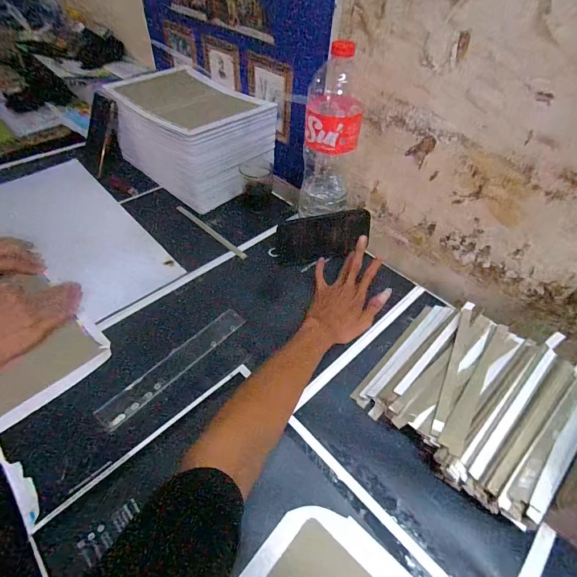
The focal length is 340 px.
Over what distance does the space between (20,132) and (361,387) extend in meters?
0.880

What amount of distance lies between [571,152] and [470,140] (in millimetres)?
120

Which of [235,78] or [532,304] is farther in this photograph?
[235,78]

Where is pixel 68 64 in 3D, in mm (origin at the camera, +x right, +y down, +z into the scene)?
(-547, -558, 850)

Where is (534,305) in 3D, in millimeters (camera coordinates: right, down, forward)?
(394, 28, 547)

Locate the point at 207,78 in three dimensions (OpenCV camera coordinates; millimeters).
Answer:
(-187, -483, 786)

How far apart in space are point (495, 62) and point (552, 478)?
19.00 inches

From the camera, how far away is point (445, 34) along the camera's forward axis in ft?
1.444

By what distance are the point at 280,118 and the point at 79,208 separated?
588 millimetres

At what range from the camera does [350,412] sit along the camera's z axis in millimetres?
446

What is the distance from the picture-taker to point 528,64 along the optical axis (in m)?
0.400

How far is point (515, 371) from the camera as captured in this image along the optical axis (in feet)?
1.429

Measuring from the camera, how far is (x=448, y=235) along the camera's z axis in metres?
0.588

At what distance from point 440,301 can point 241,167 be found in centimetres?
44.7

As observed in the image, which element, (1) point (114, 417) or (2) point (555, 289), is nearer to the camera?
(1) point (114, 417)

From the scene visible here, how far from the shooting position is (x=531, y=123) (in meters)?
0.428

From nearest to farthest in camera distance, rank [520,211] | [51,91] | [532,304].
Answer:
[520,211] → [532,304] → [51,91]

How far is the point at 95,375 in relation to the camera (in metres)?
0.463

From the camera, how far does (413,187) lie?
0.586 metres

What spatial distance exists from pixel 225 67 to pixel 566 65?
621 mm

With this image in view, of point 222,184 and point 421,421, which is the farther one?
point 222,184

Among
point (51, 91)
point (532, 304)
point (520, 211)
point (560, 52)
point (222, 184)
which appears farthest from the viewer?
point (51, 91)

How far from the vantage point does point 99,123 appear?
748 millimetres
